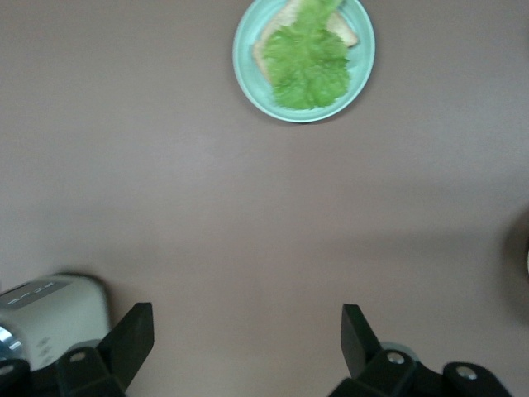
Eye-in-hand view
[INFO] fingertips to the blue plate near <259, 12> along approach axis: 325 mm
[INFO] Camera frame vertical offset sign from the gripper axis for the blue plate near <259, 12>: Up
